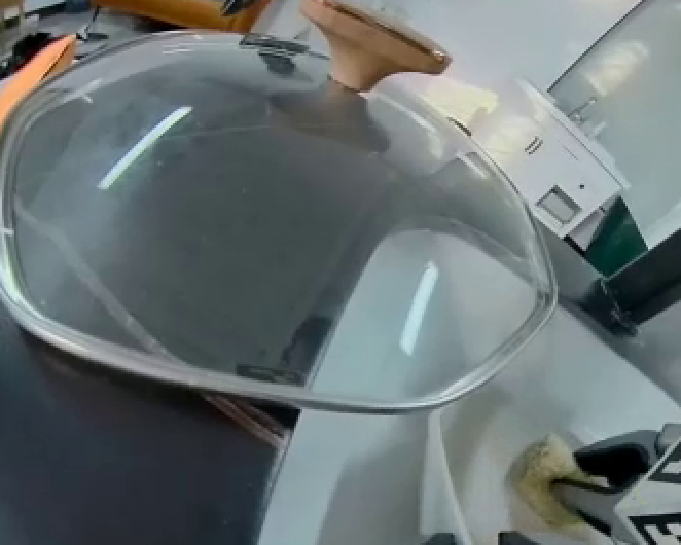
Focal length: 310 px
What distance separates the point at (624, 186) from the camera? (in feet) No need to be exact. Return JSON.
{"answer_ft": 5}
What distance is the point at (560, 165) from the camera at? (in feet) No need to be exact. Return JSON.
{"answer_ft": 5}
Let me know the depth of the point at (589, 208). (in feet) No need to be exact. Return JSON.
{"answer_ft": 5}
Give the depth of the point at (517, 114) relative to the camera. (in feet) No need to be exact. Return JSON.
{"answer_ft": 5}
From the viewpoint of this shot, is the point at (579, 204) under 10 ft away? Return JSON.
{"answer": true}
